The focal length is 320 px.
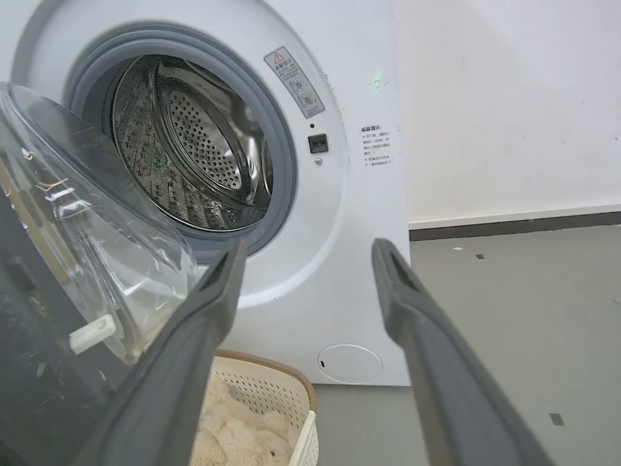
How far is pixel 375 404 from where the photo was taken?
58.9cm

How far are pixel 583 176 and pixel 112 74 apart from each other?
3.498 ft

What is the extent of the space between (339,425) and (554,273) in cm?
63.9

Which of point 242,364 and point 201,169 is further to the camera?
point 201,169

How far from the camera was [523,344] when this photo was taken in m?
0.634

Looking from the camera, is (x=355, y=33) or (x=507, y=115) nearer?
(x=355, y=33)

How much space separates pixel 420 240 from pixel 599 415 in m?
0.586

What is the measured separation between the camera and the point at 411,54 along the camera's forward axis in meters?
0.738

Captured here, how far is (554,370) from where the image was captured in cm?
57.5

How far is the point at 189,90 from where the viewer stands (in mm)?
746

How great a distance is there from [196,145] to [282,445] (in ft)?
2.296

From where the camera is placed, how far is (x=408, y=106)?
79.7cm

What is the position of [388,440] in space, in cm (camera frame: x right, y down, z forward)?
(13.2, 35.1, 53.1)

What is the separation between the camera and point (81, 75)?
1.266ft

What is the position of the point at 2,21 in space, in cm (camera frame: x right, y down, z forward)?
(-37.6, -25.9, 34.8)

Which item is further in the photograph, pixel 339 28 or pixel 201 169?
pixel 201 169

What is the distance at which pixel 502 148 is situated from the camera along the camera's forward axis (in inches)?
32.24
